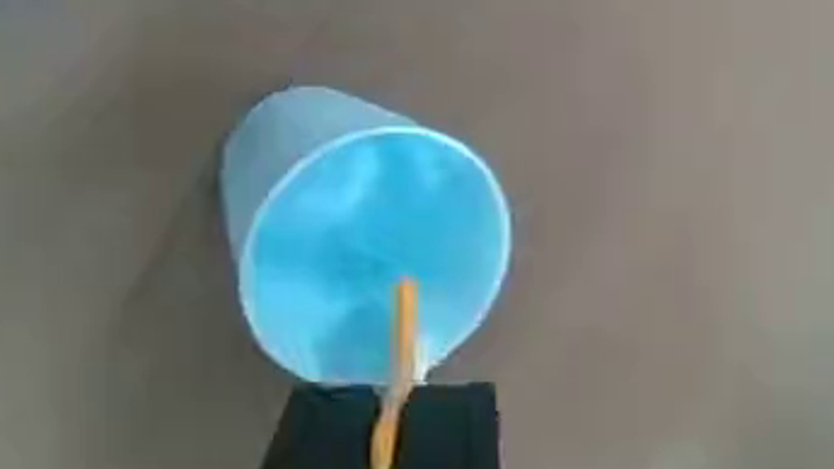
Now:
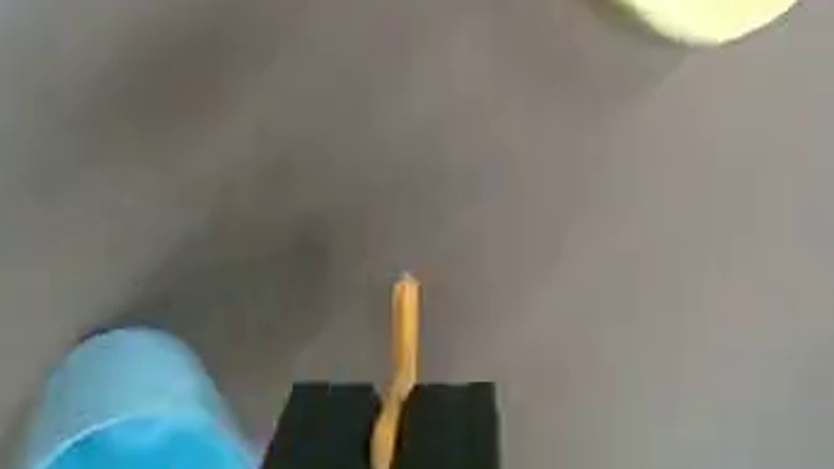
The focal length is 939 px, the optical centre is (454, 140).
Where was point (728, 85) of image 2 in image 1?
out of view
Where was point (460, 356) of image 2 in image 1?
[654, 106]
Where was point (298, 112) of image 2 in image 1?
out of view
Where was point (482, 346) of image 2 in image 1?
[676, 93]
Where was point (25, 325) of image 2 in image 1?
[190, 85]
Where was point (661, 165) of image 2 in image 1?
out of view
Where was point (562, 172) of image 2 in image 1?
out of view
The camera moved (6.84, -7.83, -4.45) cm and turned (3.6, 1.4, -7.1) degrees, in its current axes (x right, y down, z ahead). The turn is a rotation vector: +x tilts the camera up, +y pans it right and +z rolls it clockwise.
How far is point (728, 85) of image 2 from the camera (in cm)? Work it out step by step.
Match in image 1: out of view, so can't triangulate
Estimated depth ~ 44.5 cm
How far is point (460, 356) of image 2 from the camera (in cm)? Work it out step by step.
Match in image 1: (654, 106)
Lens distortion: small
Corrected for the turn = (654, 106) rotated by (-3.6, -1.4, 7.1) degrees = (629, 188)
Shift in x = 629 - 460 = 169 px
Pixels from centre = 629 - 454 = 175 px
Depth = (focal length * move right - pixels from centre * move ahead) / shift = (939 * 6.84 - 175 * (-4.45)) / 169 = (6422.76 - (-778.75)) / 169 = 7201.51 / 169 = 42.6 cm
